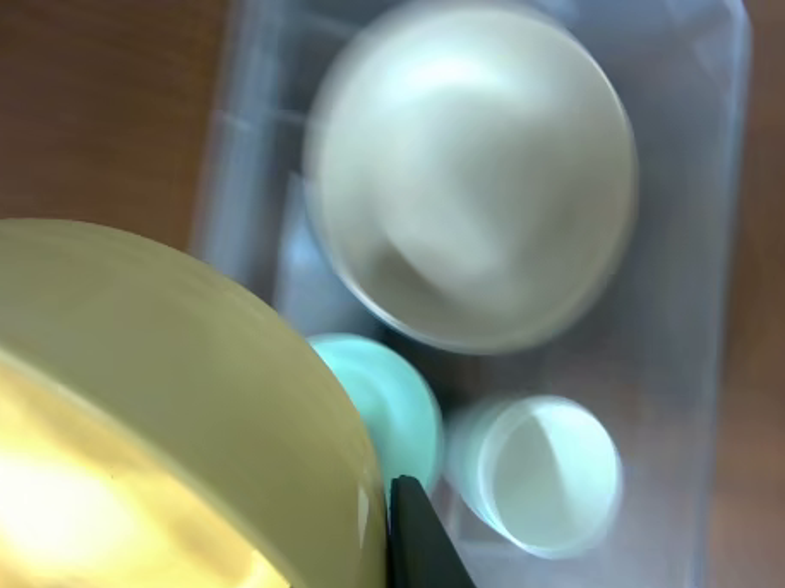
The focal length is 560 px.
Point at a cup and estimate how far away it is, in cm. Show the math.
Location: (533, 474)
Edges: (533, 396), (533, 554)
Span in the image = 554 - 396 = 158 px
Physical span ~ 7.8 cm
Depth = focal length * physical span / span in the image = 560 * 7.8 / 158 = 27.6 cm
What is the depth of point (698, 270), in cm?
46.5
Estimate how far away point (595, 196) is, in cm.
36.6
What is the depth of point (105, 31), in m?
0.359
